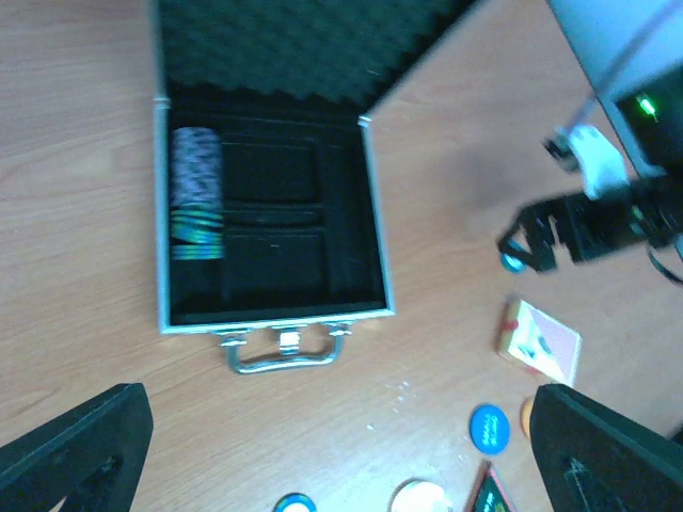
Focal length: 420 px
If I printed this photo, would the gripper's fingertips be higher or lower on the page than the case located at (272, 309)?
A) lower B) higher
A
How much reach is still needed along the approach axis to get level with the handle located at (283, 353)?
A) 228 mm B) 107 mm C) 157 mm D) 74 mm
A
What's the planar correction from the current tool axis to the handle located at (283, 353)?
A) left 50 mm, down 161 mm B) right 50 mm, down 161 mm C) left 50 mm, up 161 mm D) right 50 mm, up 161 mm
A
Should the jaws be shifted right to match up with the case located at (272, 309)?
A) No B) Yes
A
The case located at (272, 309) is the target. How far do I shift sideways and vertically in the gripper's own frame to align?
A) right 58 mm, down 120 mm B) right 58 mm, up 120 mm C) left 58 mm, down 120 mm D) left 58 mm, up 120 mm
C
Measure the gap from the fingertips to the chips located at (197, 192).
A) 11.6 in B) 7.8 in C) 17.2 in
A
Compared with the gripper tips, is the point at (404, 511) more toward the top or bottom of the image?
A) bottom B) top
A
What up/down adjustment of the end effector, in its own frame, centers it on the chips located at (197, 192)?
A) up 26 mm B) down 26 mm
B
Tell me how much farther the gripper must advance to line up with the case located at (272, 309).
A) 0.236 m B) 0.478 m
A
